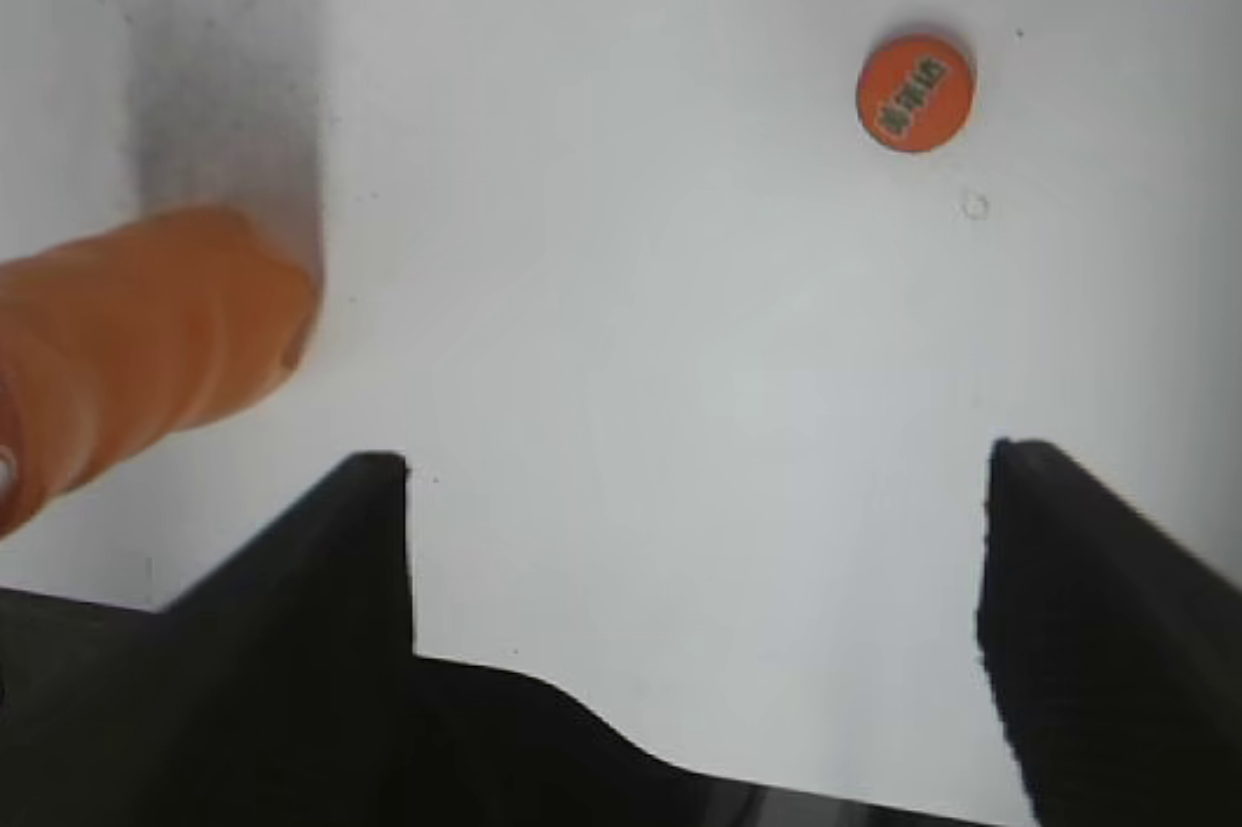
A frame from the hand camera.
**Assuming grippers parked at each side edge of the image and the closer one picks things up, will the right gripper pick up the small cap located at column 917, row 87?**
Yes.

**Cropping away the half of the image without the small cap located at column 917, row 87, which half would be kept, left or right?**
Right.

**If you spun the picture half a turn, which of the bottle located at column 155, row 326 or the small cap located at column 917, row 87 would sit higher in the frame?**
The bottle.

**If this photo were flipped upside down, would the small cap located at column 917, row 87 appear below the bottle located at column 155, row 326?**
Yes.

